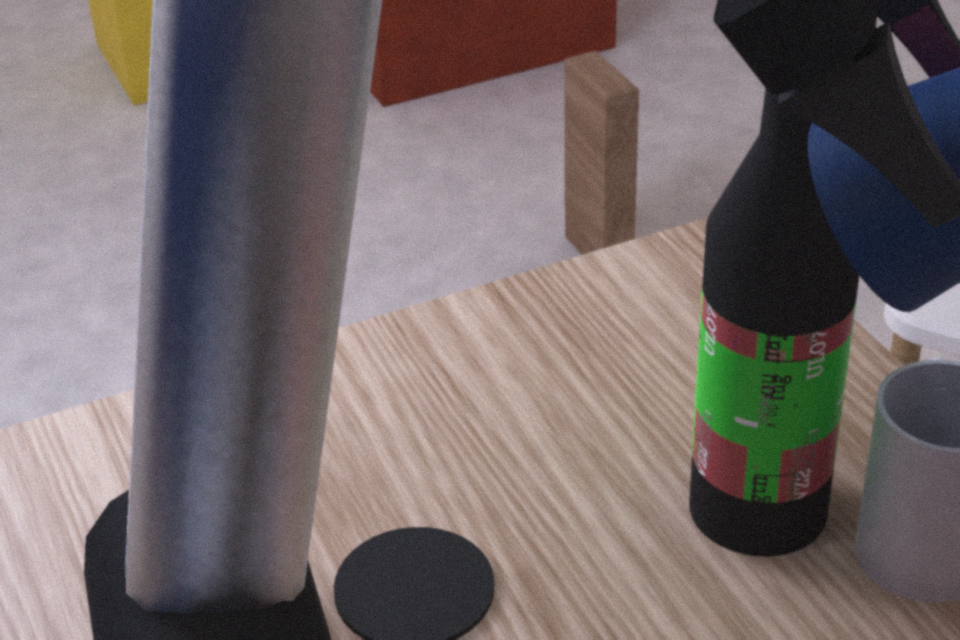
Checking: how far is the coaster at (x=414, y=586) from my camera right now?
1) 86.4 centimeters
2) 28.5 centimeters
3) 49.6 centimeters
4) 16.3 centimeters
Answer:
1
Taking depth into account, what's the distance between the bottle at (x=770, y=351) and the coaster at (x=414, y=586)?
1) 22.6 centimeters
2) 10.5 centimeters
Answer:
1
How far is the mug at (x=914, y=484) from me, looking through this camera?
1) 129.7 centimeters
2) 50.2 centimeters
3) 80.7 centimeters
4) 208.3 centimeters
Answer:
3
